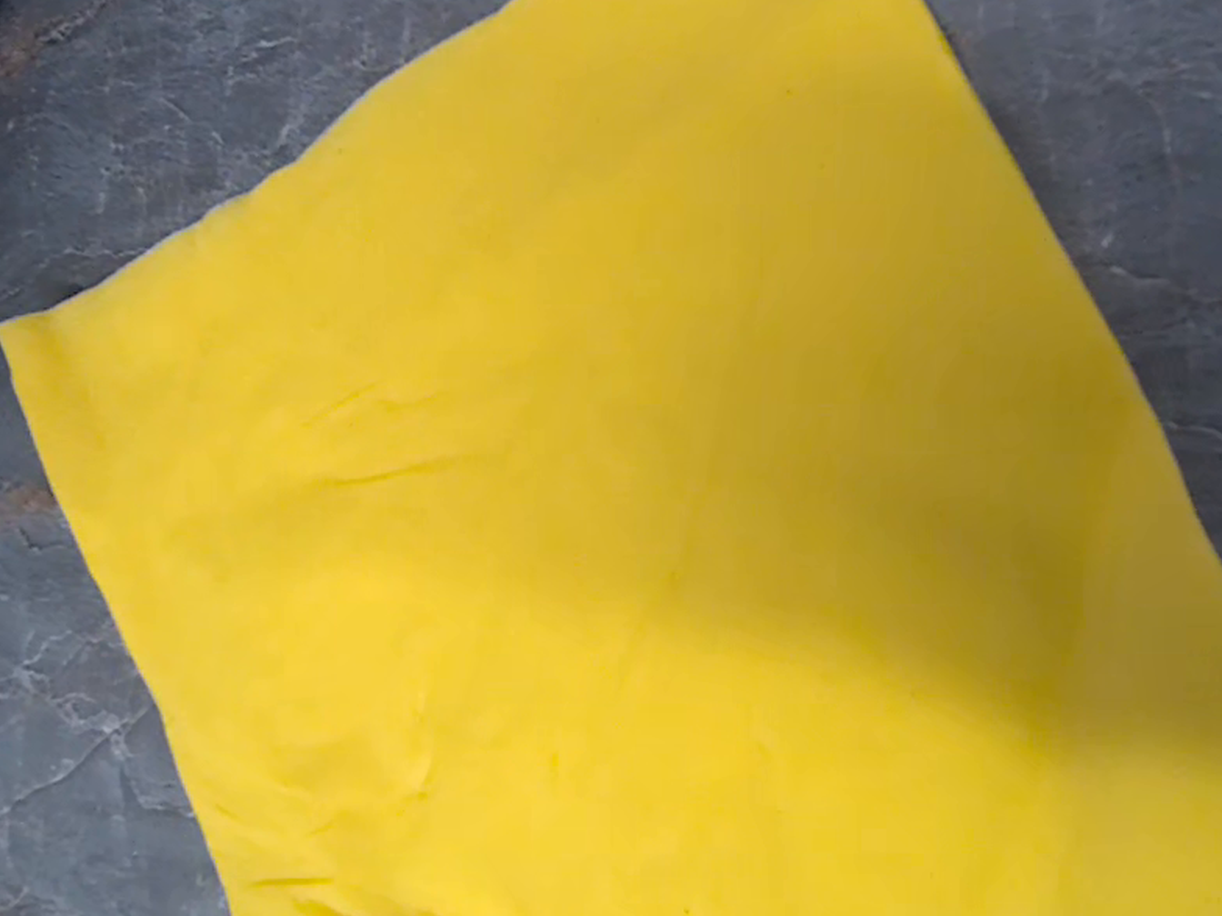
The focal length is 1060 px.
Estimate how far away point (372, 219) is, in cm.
21.5
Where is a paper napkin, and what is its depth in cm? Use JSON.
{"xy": [681, 528], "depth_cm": 19.2}
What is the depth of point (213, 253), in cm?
22.5
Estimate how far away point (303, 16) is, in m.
0.226
